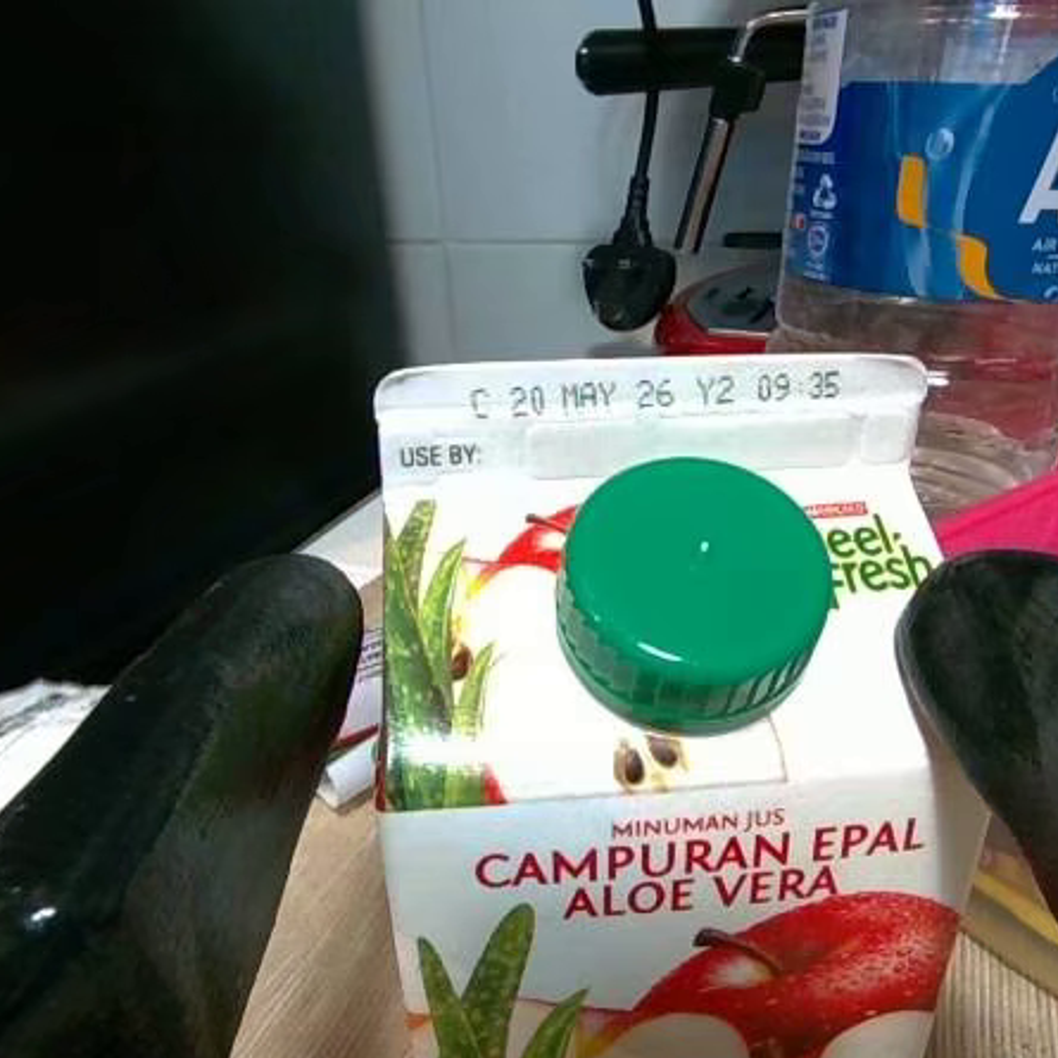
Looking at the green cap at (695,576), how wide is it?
About 2.6 cm.
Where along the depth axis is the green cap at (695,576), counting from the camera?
About 9.2 cm.
